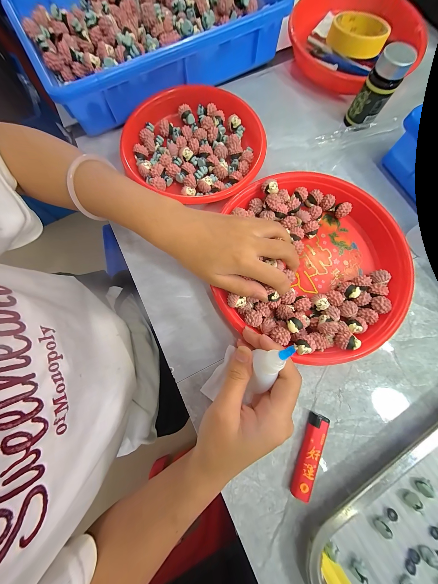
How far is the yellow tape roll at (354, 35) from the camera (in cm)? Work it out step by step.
Edge pixels: (326, 35), (389, 35)
Physical size ≈ 10.3 cm
Size in pixels = 389 - 326 = 63 px
Focal length ≈ 180 px
Depth = focal length × physical size / size in pixels = 180 × 10.3 / 63 = 29.4 cm
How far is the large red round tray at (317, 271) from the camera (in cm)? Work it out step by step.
Edge pixels: (211, 287), (413, 287)
Physical size ≈ 24.9 cm
Size in pixels = 413 - 211 = 202 px
Depth = focal length × physical size / size in pixels = 180 × 24.9 / 202 = 22.2 cm
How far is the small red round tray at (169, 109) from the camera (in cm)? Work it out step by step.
Edge pixels: (119, 144), (267, 144)
Physical size ≈ 21.6 cm
Size in pixels = 267 - 119 = 148 px
Depth = focal length × physical size / size in pixels = 180 × 21.6 / 148 = 26.3 cm
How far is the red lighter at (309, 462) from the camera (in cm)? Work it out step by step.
Edge pixels: (320, 414), (297, 499)
Physical size ≈ 9.1 cm
Size in pixels = √((320 - 297)² + (499 - 414)²) = 88 px
Depth = focal length × physical size / size in pixels = 180 × 9.1 / 88 = 18.6 cm
